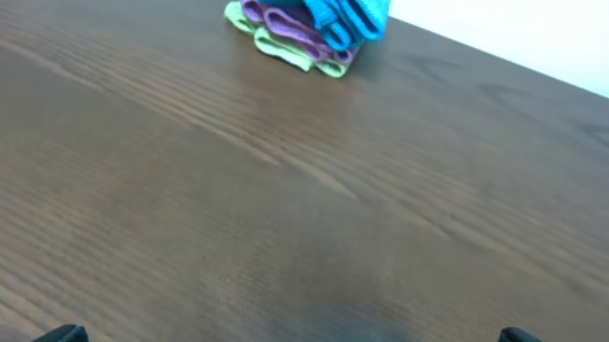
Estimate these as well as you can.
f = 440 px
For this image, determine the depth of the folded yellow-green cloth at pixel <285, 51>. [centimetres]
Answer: 43.0 centimetres
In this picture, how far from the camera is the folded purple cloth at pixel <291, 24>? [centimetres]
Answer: 41.0 centimetres
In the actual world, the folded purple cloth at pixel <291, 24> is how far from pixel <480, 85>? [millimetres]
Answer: 233 millimetres
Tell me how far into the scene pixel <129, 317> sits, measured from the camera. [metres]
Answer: 0.221 metres
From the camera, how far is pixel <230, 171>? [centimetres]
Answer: 31.6 centimetres
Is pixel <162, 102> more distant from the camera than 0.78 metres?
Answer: nope
